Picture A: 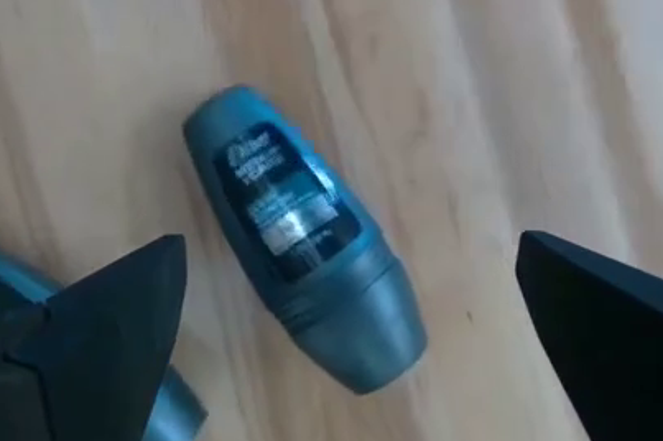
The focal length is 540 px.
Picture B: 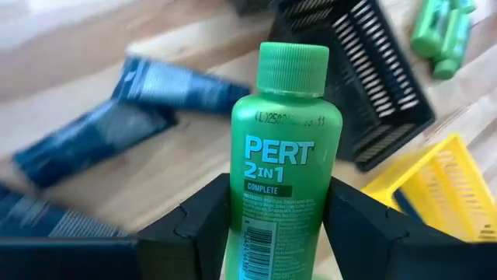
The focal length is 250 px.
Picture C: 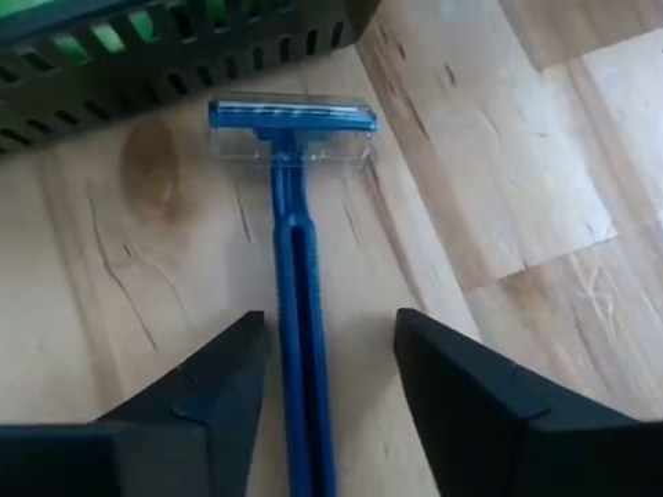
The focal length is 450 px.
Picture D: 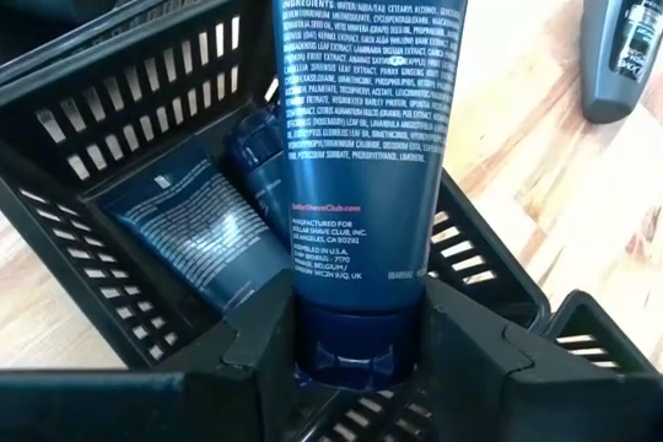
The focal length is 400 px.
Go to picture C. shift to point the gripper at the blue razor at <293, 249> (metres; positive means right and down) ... (-0.011, -0.017)
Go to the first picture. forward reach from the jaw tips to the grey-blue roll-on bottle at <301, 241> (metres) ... 0.045
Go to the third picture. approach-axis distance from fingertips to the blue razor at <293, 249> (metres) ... 0.007
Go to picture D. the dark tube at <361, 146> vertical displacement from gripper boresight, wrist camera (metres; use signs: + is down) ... -0.043
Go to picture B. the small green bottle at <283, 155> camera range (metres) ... 0.081
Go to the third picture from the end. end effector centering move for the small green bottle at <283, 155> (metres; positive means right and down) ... (+0.001, -0.024)
